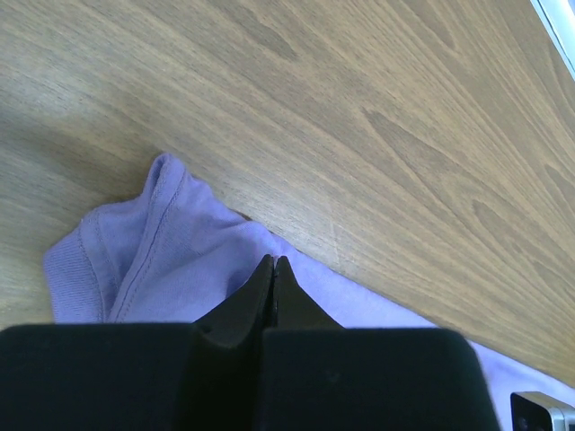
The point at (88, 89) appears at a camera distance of 141 millimeters.
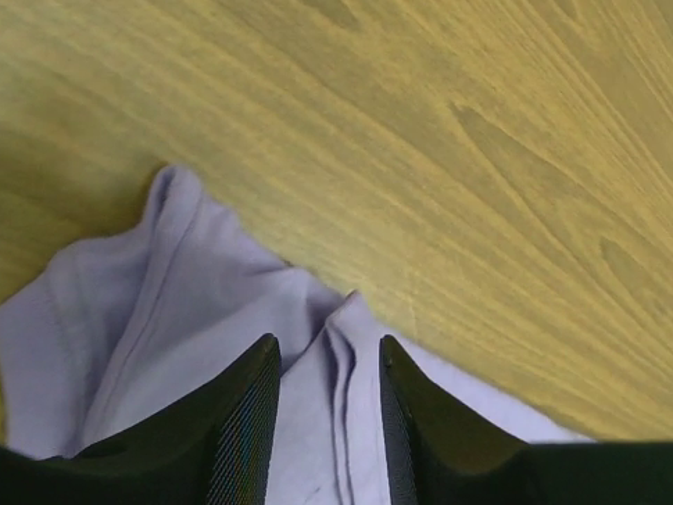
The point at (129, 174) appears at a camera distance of 163 millimeters.
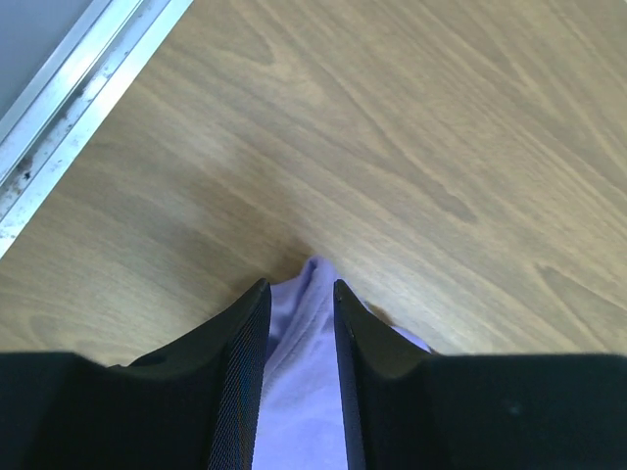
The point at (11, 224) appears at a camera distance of 178 millimeters.
